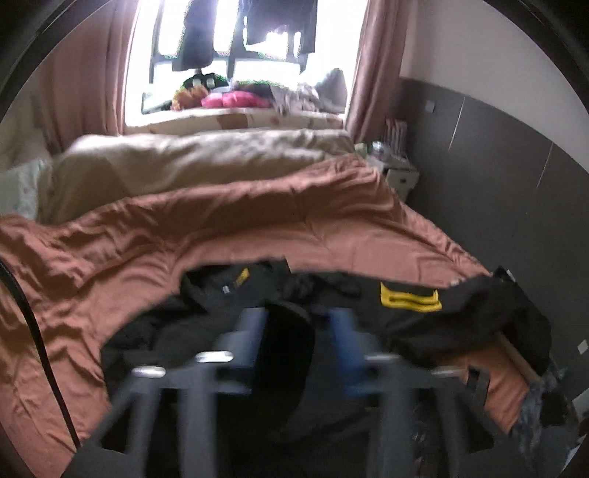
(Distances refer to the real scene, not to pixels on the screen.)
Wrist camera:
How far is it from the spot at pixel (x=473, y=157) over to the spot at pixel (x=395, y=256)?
About 50.3 inches
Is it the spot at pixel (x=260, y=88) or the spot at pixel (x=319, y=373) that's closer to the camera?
The spot at pixel (x=319, y=373)
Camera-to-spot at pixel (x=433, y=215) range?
About 60.3 inches
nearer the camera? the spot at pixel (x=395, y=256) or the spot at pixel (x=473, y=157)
The spot at pixel (x=395, y=256)
